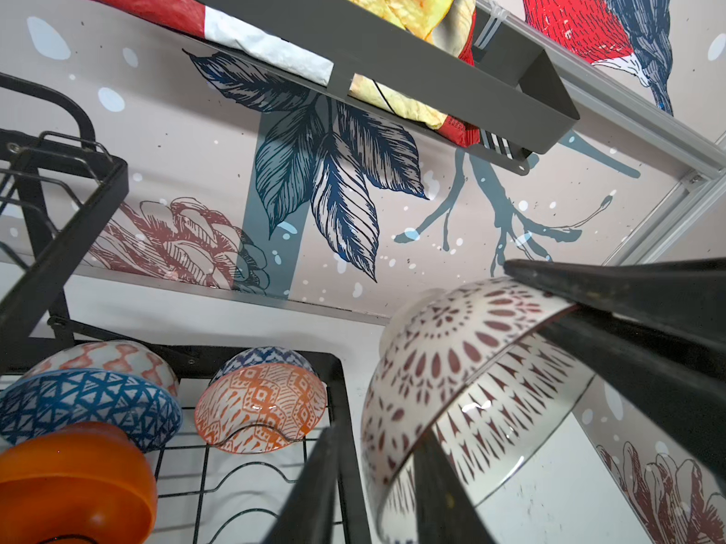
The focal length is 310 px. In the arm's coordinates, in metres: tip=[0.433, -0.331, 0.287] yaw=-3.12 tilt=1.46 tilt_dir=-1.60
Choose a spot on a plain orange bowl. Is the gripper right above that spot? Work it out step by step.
Plain orange bowl: pixel (11, 496)
Where the gripper would land: (372, 440)
Gap right in the image ≈ -0.162 m
Gap up in the image ≈ 0.042 m (measured in the arm's xy plane; from this camera angle, the point appears below the landing spot)
Image right, in the arm's axes = (cos(yaw), sin(yaw)) = (cos(-3.12), sin(-3.12)) = (-1.000, -0.022)
Image up, in the arm's axes = (-sin(yaw), cos(yaw)) = (0.022, -1.000)
Move = gap right × image right + gap up × image up = -0.162 × (-1.000, -0.022) + 0.042 × (0.022, -1.000) = (0.163, -0.038) m
New position = tip + move = (0.433, -0.331) + (0.163, -0.038) = (0.596, -0.369) m
Distance to move = √(0.163² + (-0.038)²) = 0.167 m
Lined up (within 0.02 m)? 0.167 ≥ 0.02, so no
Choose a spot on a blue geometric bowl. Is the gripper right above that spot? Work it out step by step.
Blue geometric bowl: pixel (267, 354)
Where the gripper would land: (372, 440)
Gap right in the image ≈ -0.038 m
Gap up in the image ≈ 0.142 m
Image right, in the arm's axes = (cos(yaw), sin(yaw)) = (cos(-3.12), sin(-3.12)) = (-1.000, -0.022)
Image up, in the arm's axes = (-sin(yaw), cos(yaw)) = (0.022, -1.000)
Move = gap right × image right + gap up × image up = -0.038 × (-1.000, -0.022) + 0.142 × (0.022, -1.000) = (0.041, -0.141) m
New position = tip + move = (0.433, -0.331) + (0.041, -0.141) = (0.474, -0.472) m
Distance to move = √(0.041² + (-0.141)²) = 0.147 m
Lined up (within 0.02 m)? 0.147 ≥ 0.02, so no
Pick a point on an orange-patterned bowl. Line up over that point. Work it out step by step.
Orange-patterned bowl: pixel (261, 408)
Where the gripper would land: (372, 440)
Gap right in the image ≈ -0.027 m
Gap up in the image ≈ 0.152 m
Image right, in the arm's axes = (cos(yaw), sin(yaw)) = (cos(-3.12), sin(-3.12)) = (-1.000, -0.022)
Image up, in the arm's axes = (-sin(yaw), cos(yaw)) = (0.022, -1.000)
Move = gap right × image right + gap up × image up = -0.027 × (-1.000, -0.022) + 0.152 × (0.022, -1.000) = (0.030, -0.151) m
New position = tip + move = (0.433, -0.331) + (0.030, -0.151) = (0.463, -0.482) m
Distance to move = √(0.030² + (-0.151)²) = 0.154 m
Lined up already (within 0.02 m)? 0.154 ≥ 0.02, so no
